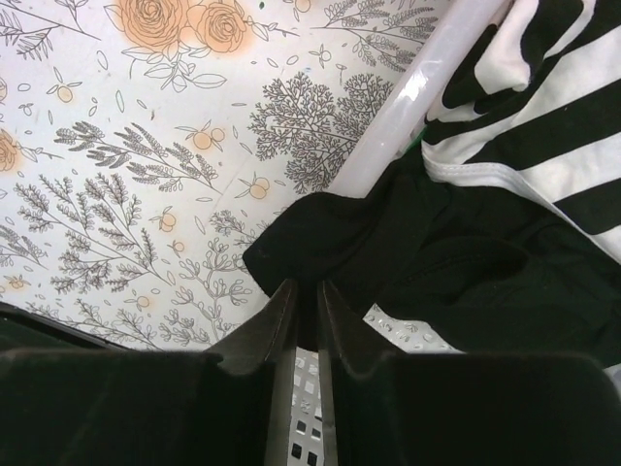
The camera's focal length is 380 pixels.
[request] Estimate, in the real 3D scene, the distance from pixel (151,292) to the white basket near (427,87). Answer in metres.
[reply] 0.236 m
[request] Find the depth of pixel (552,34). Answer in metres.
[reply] 0.127 m
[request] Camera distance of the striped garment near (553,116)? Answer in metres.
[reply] 0.161 m
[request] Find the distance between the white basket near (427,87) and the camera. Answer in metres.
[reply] 0.131 m
